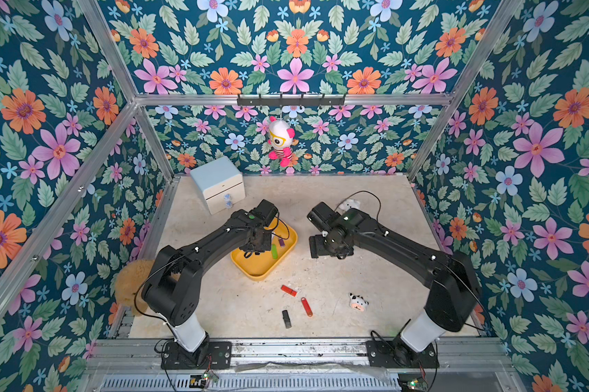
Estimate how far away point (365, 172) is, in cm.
126.9
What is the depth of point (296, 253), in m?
0.966
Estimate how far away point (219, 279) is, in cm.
90.2
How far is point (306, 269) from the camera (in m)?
0.932
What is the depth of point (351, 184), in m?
1.201
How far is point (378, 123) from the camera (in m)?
1.057
